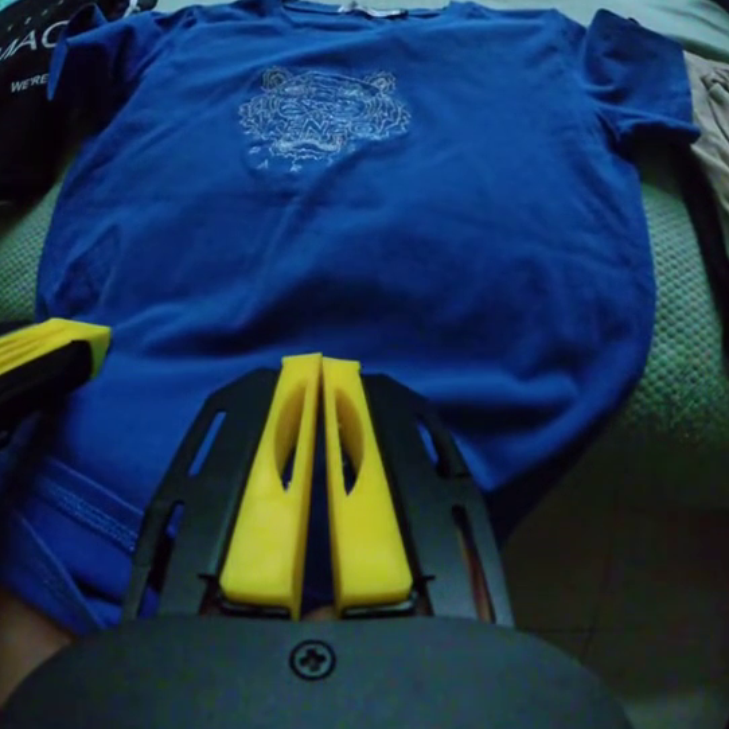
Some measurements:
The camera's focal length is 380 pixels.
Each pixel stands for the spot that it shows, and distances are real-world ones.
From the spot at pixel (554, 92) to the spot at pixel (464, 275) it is twenty-three centimetres.
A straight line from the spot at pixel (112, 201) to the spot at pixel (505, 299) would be thirty-three centimetres long.
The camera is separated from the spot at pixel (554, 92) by twenty-seven centimetres.
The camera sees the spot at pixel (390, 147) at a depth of twenty-six centimetres.
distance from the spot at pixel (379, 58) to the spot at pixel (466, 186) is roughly eighteen centimetres
